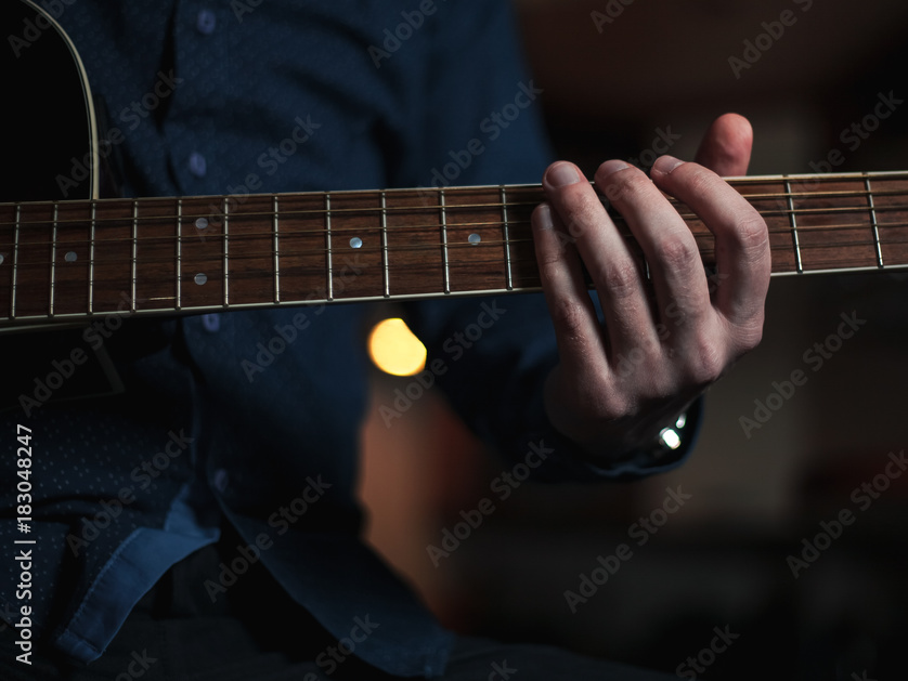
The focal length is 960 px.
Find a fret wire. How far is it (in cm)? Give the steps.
Location: (15, 260)
Edge pixels: (12, 318), (18, 204)
Size in pixels = √((18 - 12)² + (318 - 204)²) = 114 px
True size ≈ 5.3 cm
Depth = focal length · true size / size in pixels = 960 · 5.3 / 114 = 44.6 cm
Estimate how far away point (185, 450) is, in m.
0.501
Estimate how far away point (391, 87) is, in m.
0.620
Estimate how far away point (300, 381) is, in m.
0.556
